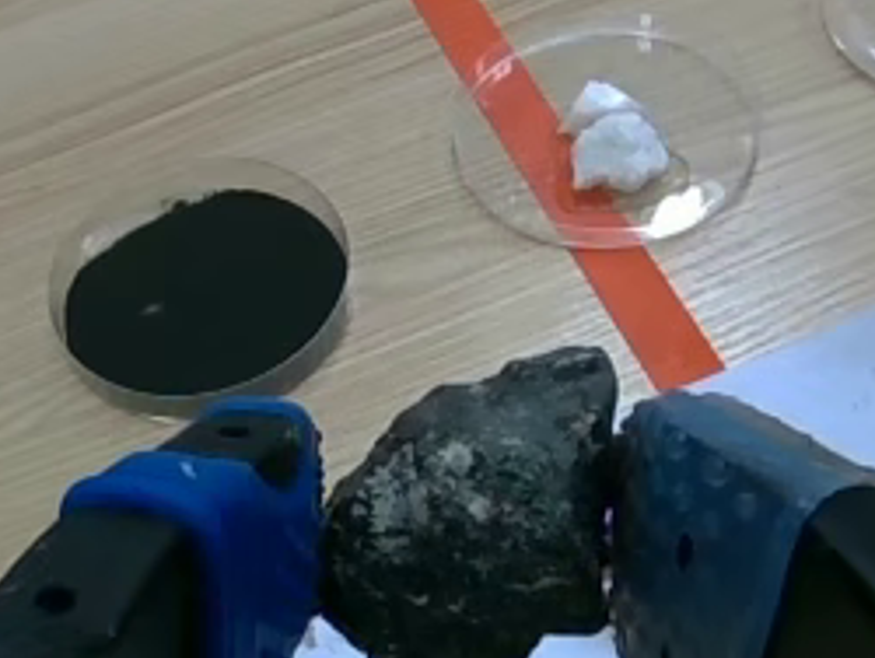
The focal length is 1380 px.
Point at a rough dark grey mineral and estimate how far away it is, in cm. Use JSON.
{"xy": [467, 523], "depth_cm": 12.9}
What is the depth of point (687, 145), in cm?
41.5
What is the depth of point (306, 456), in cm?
13.1
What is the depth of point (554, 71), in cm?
43.7
